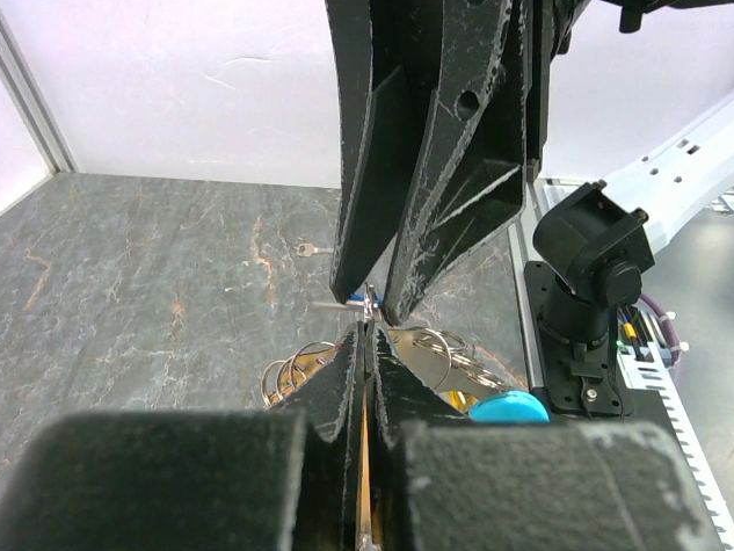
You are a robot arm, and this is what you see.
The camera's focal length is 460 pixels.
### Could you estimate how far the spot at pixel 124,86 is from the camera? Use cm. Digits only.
67.2

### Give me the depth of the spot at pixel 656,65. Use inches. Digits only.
22.7

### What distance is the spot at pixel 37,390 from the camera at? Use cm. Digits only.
41.9

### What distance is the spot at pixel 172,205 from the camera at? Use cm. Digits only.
64.9

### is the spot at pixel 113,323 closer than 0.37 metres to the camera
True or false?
false

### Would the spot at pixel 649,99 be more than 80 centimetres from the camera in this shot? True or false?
false

